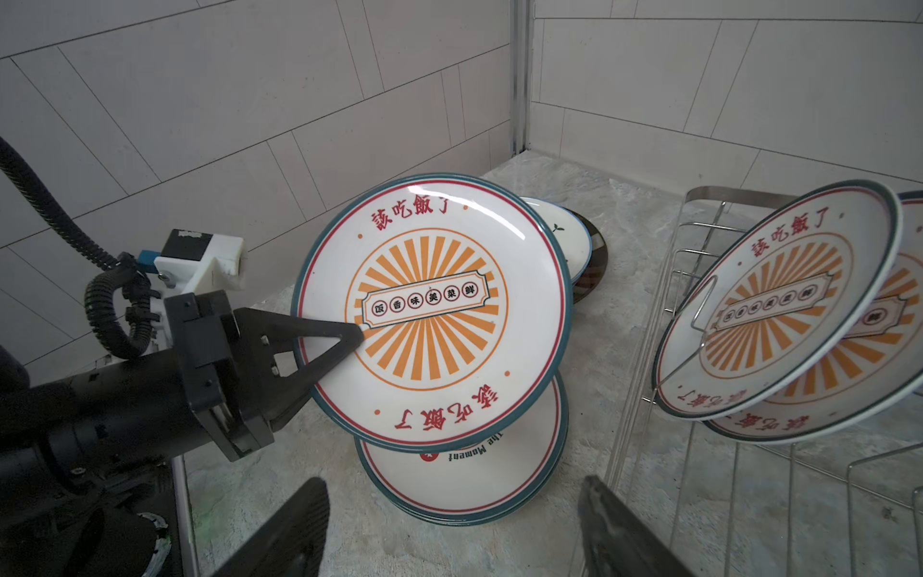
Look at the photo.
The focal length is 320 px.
[request] To center the gripper on the dish rack at (748, 509), go left or right? Answer in JSON.
[reply] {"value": "right"}
[request] After a 20 centimetres push forward along its pointing axis, is the end effector still shy of the dish rack at (748, 509)? Answer in JSON.
[reply] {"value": false}
[request] wrist view, fingers at the dish rack at (748, 509), up or down? Answer in JSON.
[reply] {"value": "down"}
